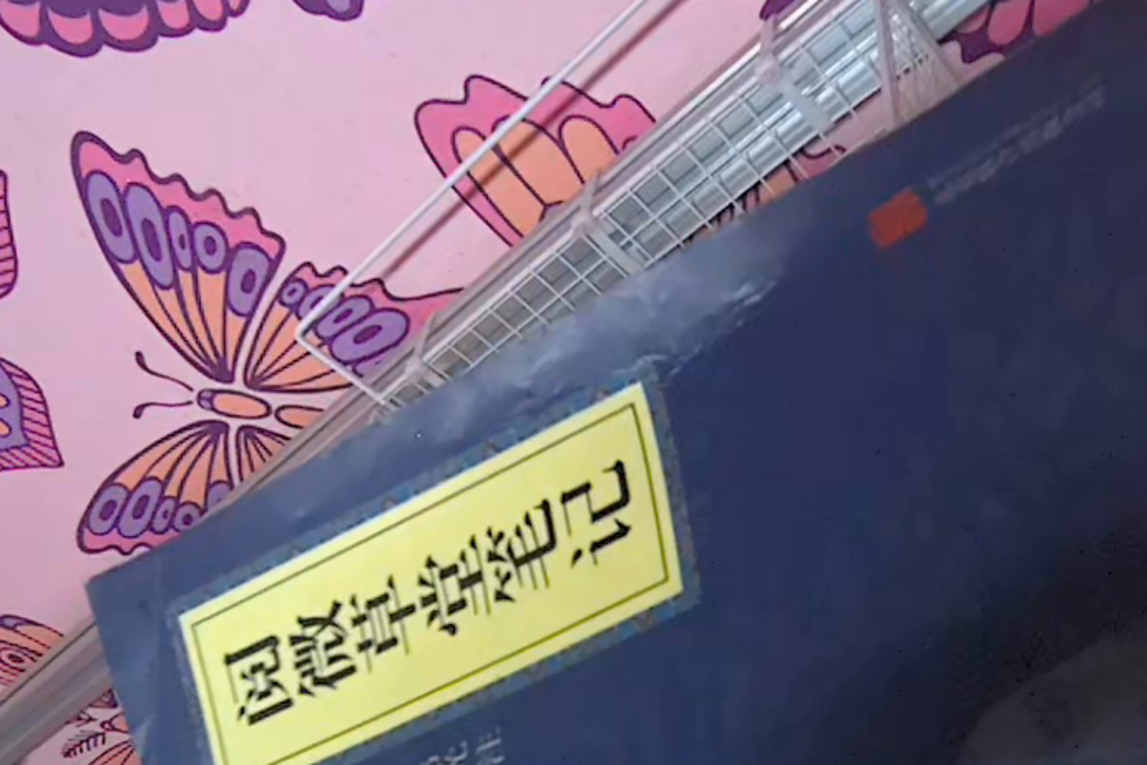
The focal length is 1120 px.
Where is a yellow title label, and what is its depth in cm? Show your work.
Position in the image: (530, 555)
Edge pixels: (390, 510), (481, 689)
Size in pixels = √((481 - 390)² + (689 - 510)²) = 201 px
Physical size ≈ 2.7 cm
Distance = focal length · physical size / size in pixels = 1120 · 2.7 / 201 = 15.0 cm
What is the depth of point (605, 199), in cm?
40.9
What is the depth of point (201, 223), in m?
0.47
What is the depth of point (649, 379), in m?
0.14
